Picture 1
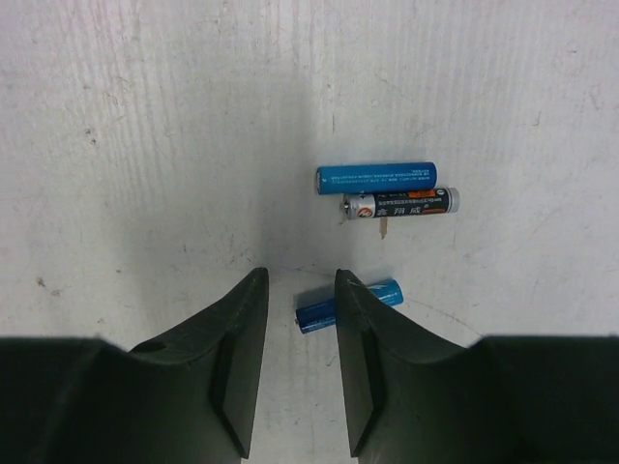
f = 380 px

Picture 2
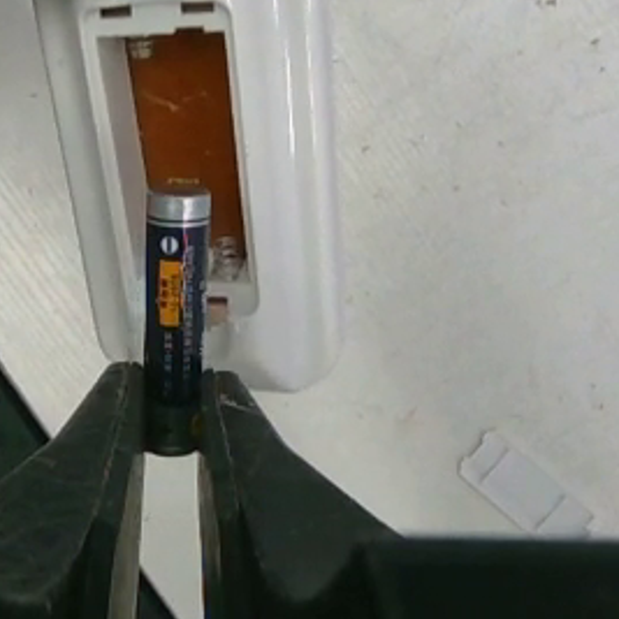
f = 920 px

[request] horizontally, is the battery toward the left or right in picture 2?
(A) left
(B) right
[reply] A
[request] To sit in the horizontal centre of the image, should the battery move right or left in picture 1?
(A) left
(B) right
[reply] A
